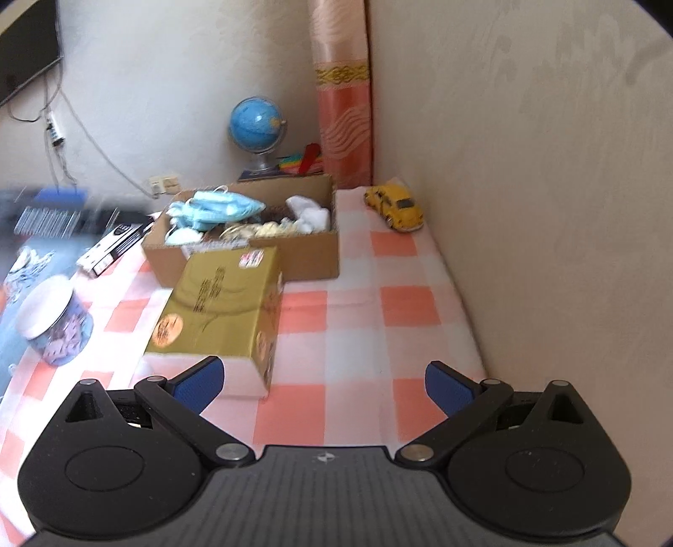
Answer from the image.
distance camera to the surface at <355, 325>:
0.30 metres
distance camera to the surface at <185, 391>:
0.10 metres
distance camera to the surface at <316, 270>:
0.34 metres
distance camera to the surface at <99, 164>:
1.17 metres
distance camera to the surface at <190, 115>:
1.09 metres
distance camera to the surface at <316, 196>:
0.41 metres
